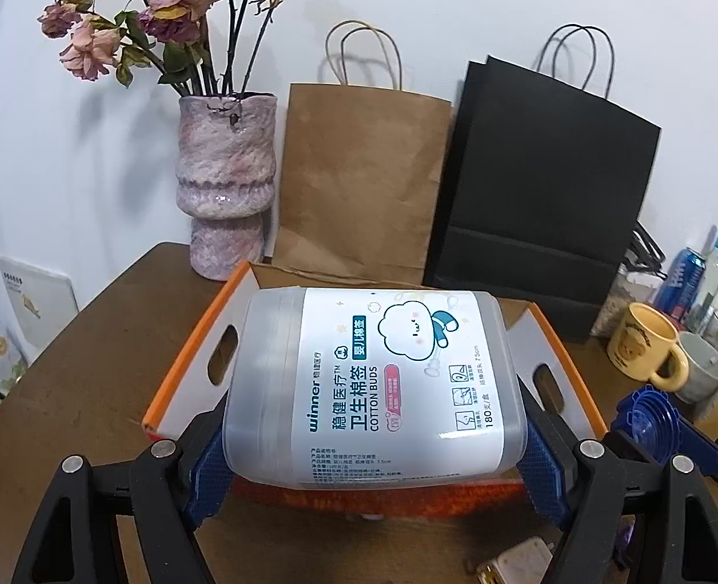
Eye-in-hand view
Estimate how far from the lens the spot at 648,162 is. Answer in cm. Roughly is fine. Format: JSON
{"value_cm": 30}
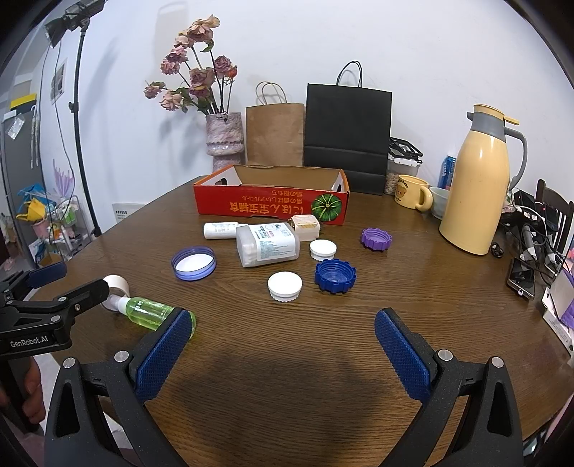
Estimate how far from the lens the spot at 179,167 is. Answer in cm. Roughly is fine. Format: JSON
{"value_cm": 85}
